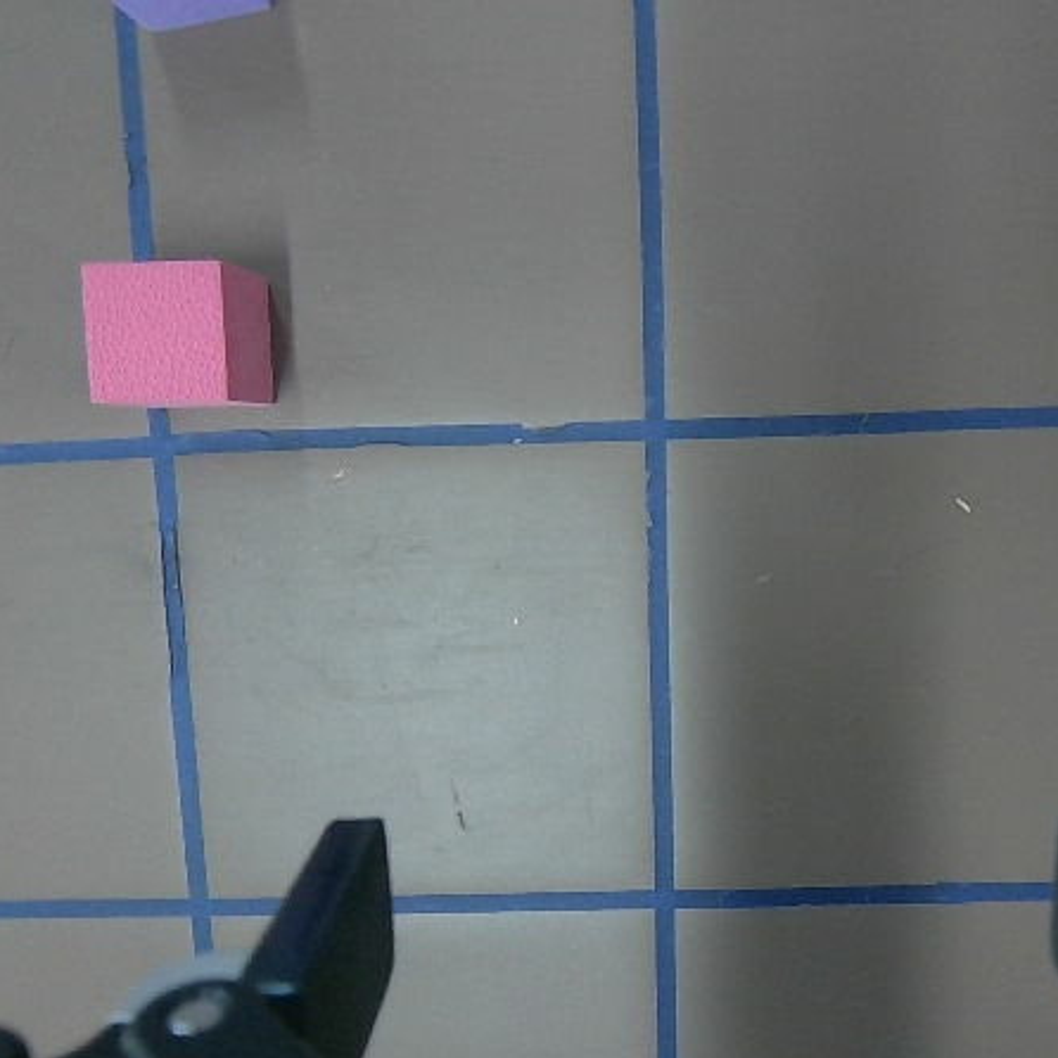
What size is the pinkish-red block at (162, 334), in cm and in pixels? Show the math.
Physical span ≈ 7.7 cm
Edges: (86, 337), (269, 330)
Span in pixels = √((269 - 86)² + (337 - 330)²) = 183 px
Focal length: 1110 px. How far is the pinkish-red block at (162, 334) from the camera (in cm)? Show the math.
Distance = focal length · physical span / span in pixels = 1110 · 7.7 / 183 = 46.7 cm
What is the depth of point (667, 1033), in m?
0.575
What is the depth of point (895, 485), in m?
0.532
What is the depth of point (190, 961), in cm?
57.4
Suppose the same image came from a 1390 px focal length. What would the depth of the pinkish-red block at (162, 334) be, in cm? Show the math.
Distance = focal length · physical span / span in pixels = 1390 · 7.7 / 183 = 58.5 cm
